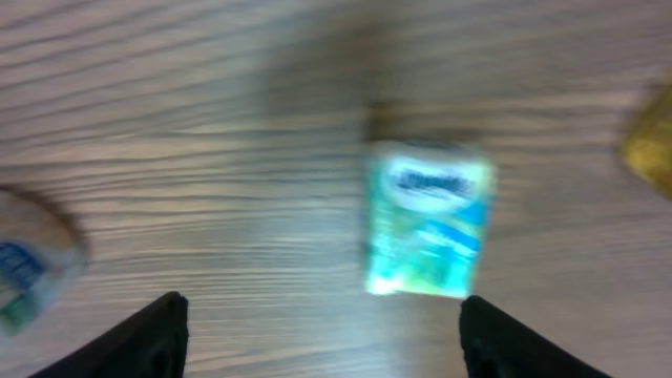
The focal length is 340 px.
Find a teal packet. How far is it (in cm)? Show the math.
Position in the image: (431, 177)
Endpoints: (370, 216), (486, 221)
Apparent size = √((486 − 370)² + (221 − 216)²) = 116 px
True size ≈ 5.0 cm
Depth = focal length × true size ÷ apparent size = 340 × 5.0 ÷ 116 = 14.7 cm
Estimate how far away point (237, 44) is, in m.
0.140
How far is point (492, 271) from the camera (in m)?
0.196
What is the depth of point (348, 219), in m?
0.181
